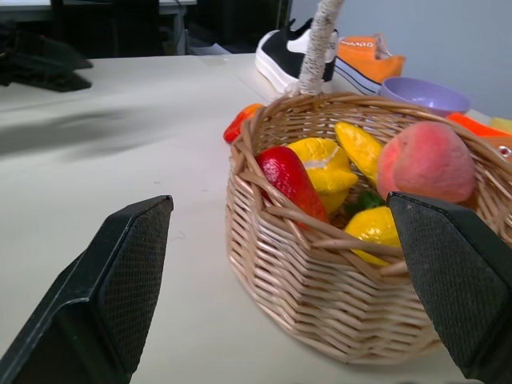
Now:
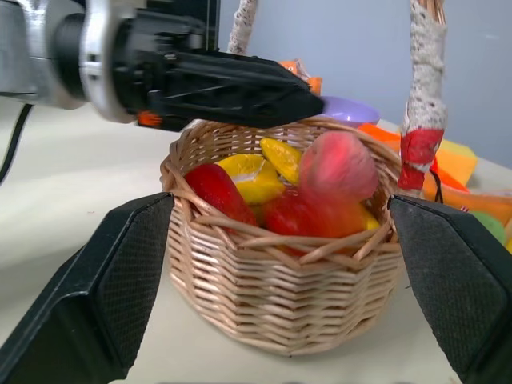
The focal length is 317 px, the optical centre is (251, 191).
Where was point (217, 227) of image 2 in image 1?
[289, 221]
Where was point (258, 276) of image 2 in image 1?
[328, 279]
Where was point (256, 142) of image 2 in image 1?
[330, 125]
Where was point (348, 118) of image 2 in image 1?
[431, 104]
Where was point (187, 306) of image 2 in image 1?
[244, 291]
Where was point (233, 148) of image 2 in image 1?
[304, 130]
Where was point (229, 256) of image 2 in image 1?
[298, 253]
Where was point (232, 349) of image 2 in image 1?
[287, 344]
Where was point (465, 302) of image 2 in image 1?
on the gripper
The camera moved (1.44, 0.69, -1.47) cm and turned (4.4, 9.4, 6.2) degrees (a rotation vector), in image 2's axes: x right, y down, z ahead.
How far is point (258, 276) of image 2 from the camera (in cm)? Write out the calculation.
In image 1: (328, 279)
Lens distortion: small
With the camera's turn undone = (328, 279) rotated by (-4.4, -9.4, -6.2) degrees = (286, 297)
Parallax in x = 286 − 258 = 28 px
Pixels from centre = 286 − 251 = 35 px
Depth = (focal length × move right − pixels from centre × move ahead) / parallax = (317 × 1.44 − 35 × (-1.47)) / 28 = (456.48 − (-51.45)) / 28 = 507.93 / 28 = 18.1 cm
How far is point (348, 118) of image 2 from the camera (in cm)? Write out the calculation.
In image 1: (431, 104)
Lens distortion: small
With the camera's turn undone = (431, 104) rotated by (-4.4, -9.4, -6.2) degrees = (357, 120)
Parallax in x = 357 − 348 = 9 px, too small to triangulate
Depth by eye ≈ 57.3 cm
